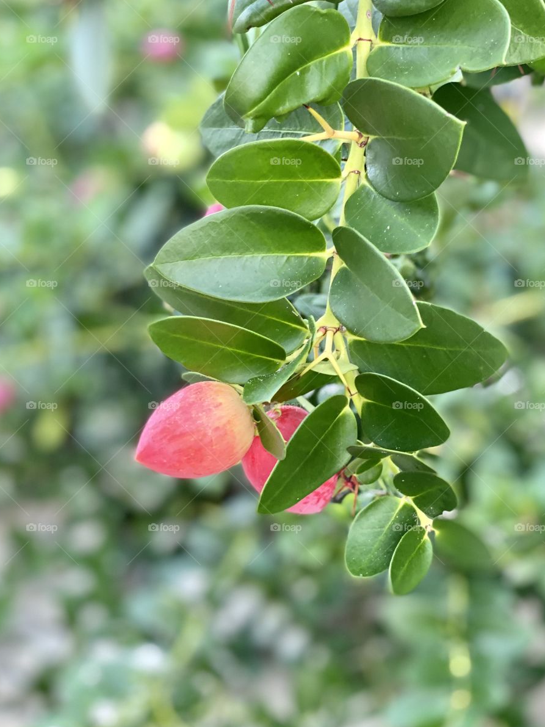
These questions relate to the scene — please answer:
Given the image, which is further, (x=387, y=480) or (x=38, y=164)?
(x=38, y=164)

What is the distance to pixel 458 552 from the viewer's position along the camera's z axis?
13.8 inches

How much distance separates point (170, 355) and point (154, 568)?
82cm

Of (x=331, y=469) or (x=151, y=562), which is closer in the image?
(x=331, y=469)

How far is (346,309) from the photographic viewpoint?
0.23m

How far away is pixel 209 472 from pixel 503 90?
1.71 feet

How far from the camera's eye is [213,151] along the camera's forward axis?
1.00ft

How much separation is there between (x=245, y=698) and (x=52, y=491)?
39 cm

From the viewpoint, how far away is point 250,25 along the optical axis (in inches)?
9.4

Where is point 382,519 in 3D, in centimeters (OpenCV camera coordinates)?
(4, 5, 25)

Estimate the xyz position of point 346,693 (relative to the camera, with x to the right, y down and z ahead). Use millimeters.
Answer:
(79, 354, 809)

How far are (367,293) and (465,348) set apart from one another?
0.11ft

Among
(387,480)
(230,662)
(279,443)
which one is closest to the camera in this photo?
(279,443)

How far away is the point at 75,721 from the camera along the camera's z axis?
2.21 feet

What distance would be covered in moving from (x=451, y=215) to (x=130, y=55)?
0.67 m

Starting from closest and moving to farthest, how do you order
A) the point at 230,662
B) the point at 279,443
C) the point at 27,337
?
the point at 279,443 < the point at 230,662 < the point at 27,337

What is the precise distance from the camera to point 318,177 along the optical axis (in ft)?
0.78

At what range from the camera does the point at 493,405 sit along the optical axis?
84 centimetres

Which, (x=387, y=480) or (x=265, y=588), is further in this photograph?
(x=265, y=588)

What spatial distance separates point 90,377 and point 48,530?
0.22 meters

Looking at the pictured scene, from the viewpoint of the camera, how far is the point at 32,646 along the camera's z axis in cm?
103

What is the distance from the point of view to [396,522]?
0.83ft

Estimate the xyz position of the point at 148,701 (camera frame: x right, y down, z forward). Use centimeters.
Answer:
(-11, 31, 69)
